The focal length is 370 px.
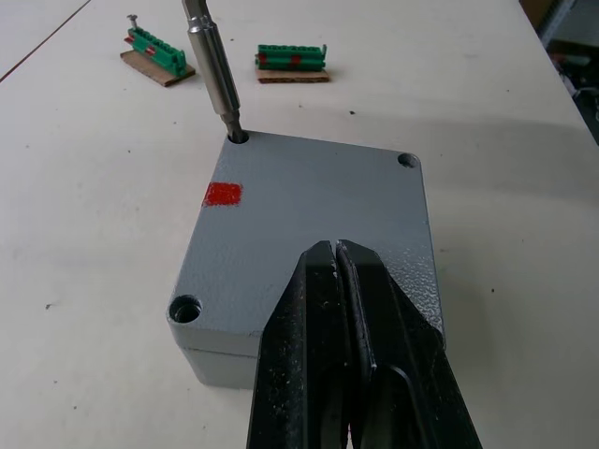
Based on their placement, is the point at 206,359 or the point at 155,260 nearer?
the point at 206,359

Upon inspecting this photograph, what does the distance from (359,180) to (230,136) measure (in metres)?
0.05

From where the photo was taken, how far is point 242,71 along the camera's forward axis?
9.98 inches

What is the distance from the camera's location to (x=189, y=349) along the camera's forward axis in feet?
0.34

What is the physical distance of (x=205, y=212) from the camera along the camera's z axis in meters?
0.12

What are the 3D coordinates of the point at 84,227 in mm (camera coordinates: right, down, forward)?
(-98, 2, 166)

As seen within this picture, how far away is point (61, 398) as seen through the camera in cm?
12.5

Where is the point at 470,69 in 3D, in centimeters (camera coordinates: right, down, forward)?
(13.4, -12.1, 28.8)

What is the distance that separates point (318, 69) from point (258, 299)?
20.7 centimetres

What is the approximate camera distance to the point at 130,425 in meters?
0.12

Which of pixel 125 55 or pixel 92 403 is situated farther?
pixel 125 55

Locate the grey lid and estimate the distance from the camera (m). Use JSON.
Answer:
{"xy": [309, 225], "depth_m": 0.110}

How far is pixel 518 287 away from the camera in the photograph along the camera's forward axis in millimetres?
169

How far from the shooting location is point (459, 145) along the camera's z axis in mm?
229

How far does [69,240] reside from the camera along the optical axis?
0.530ft

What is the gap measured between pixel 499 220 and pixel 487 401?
9.6 cm

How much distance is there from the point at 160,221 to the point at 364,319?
13.3 centimetres

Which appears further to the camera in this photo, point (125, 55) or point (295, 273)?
point (125, 55)
